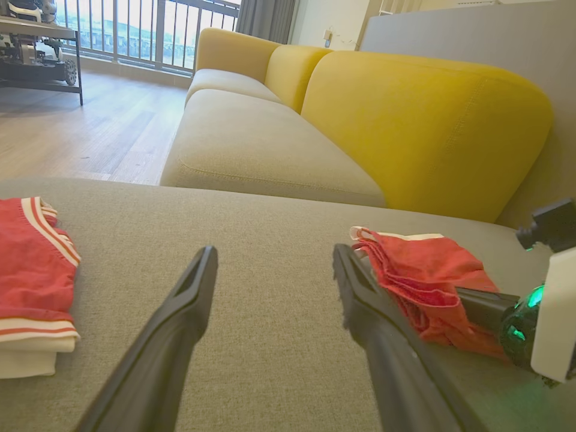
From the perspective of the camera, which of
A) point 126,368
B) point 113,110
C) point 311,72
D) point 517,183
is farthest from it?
point 113,110

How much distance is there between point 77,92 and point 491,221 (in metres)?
2.537

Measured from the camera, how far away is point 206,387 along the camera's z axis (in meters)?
0.192

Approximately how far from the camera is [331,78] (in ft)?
4.454

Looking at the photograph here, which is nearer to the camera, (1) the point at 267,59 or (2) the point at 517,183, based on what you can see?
(2) the point at 517,183

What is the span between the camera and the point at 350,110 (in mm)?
1137

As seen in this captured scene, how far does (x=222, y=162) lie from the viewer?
66.2 cm

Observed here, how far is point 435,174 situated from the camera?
739 mm

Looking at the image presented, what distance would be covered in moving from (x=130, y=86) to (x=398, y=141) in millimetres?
2982

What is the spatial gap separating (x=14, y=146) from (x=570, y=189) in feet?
6.511

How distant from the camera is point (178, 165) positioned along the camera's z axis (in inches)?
25.40

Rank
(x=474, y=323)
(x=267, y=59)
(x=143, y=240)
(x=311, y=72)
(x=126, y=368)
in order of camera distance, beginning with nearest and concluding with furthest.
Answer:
(x=126, y=368)
(x=474, y=323)
(x=143, y=240)
(x=311, y=72)
(x=267, y=59)

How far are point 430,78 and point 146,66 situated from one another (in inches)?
145.56

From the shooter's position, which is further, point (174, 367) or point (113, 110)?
point (113, 110)

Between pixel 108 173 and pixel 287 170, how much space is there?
3.076 ft

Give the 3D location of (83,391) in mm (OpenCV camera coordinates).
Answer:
(-129, 111, 169)

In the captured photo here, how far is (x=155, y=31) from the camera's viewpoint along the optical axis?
131.83 inches

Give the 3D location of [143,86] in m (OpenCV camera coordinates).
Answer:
(-1.545, -1.390, 3.082)

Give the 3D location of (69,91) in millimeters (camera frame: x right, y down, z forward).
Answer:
(-1559, -893, 2006)

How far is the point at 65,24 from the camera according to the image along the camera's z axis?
10.122 feet

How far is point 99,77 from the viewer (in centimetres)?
290.6

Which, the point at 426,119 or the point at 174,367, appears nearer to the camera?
the point at 174,367

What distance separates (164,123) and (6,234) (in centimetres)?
209.8
